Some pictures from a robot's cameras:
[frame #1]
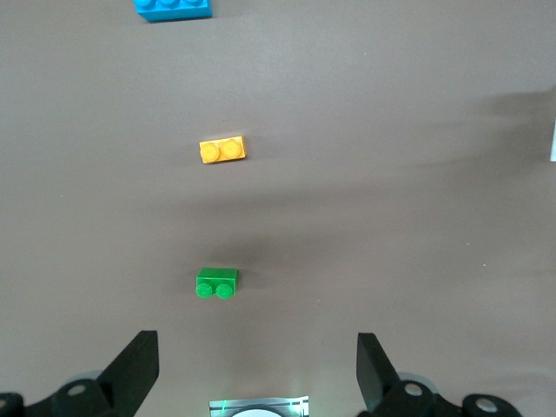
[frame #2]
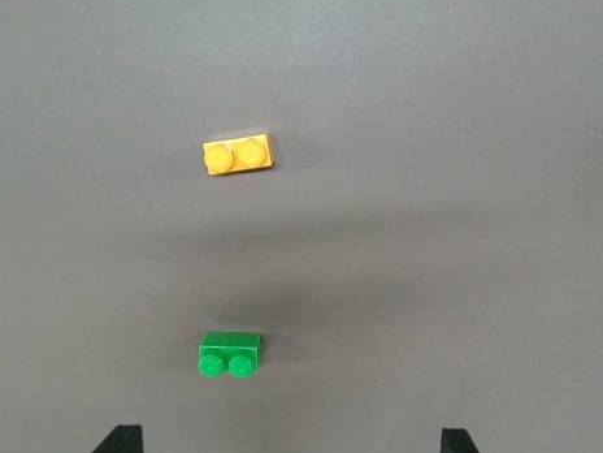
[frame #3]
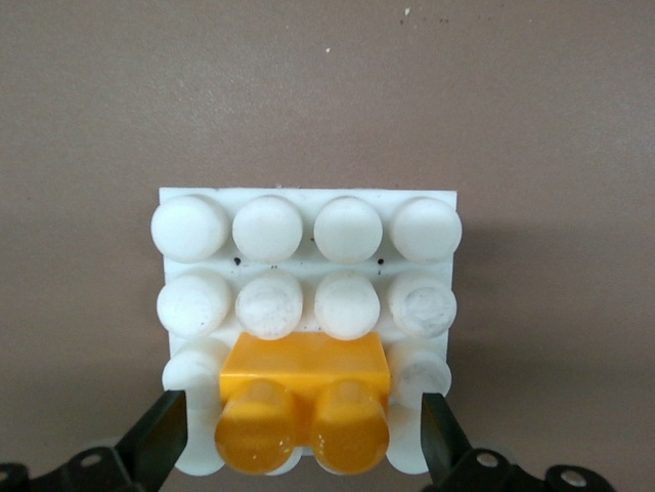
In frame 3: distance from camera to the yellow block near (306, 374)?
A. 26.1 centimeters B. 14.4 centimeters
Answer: B.
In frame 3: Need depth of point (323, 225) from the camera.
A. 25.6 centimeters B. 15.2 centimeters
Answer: B.
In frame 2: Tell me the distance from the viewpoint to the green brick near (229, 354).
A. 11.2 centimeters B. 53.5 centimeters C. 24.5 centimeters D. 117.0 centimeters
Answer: B.
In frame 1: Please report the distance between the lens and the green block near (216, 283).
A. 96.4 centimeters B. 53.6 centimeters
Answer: B.
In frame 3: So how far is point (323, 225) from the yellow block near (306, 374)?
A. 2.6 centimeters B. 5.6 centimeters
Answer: B.
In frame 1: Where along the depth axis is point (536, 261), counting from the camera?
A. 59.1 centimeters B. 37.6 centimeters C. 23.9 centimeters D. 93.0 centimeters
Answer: A.
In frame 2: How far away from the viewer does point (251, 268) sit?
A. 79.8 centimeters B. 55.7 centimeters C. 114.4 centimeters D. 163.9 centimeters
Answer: B.
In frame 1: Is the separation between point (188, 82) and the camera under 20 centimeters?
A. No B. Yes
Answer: A.
